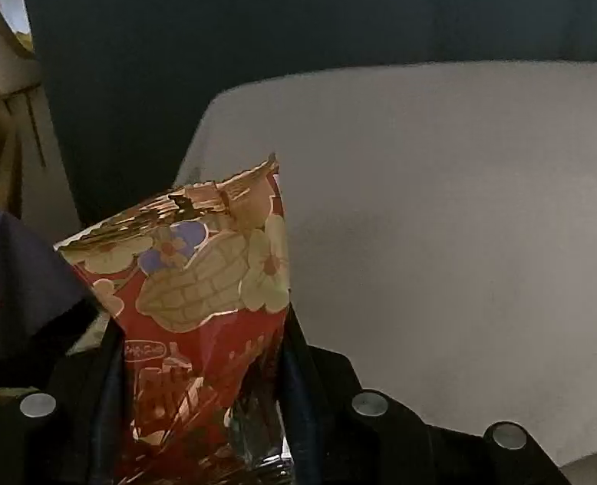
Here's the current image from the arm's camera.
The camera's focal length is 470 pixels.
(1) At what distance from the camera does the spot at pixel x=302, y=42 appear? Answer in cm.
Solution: 37.7
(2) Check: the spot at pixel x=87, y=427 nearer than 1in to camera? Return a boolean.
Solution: false
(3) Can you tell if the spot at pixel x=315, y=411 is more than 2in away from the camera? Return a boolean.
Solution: true
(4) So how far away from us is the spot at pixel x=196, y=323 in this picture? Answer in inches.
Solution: 3.8
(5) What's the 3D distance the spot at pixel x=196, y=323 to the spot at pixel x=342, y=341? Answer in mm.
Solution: 99
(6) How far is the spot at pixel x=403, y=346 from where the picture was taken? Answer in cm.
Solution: 19.2
